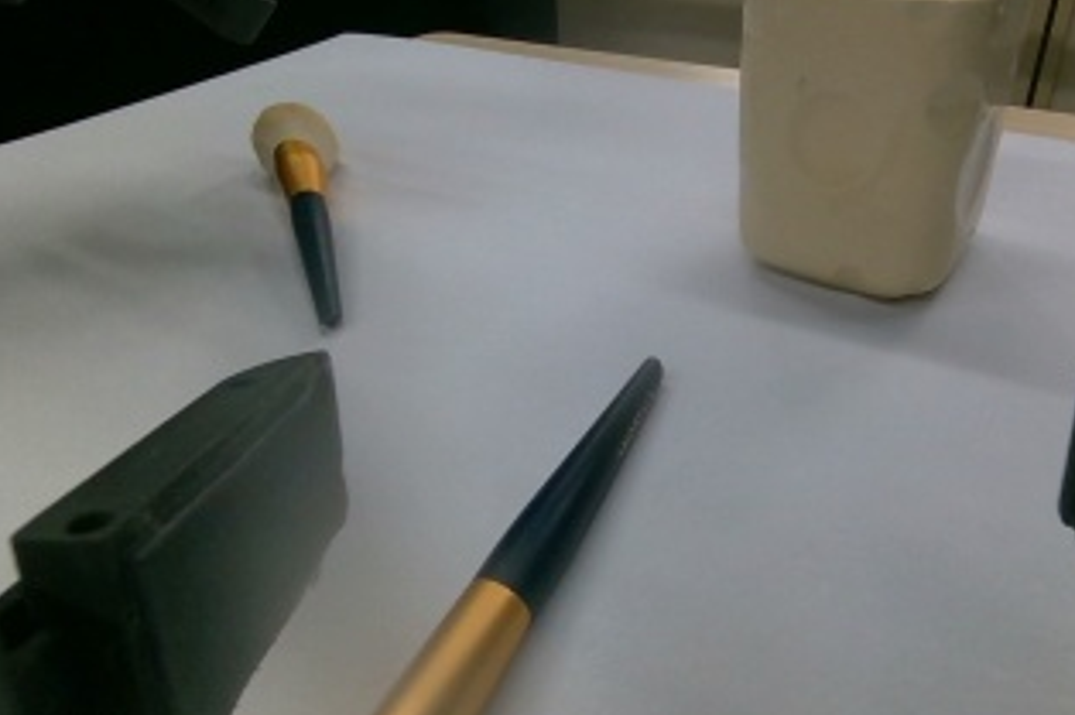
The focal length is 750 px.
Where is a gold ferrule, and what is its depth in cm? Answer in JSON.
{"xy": [439, 696], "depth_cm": 14.8}
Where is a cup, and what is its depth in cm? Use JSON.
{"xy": [881, 22], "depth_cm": 22.0}
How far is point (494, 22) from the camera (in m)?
1.346
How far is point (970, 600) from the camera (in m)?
0.176
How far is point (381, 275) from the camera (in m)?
0.317
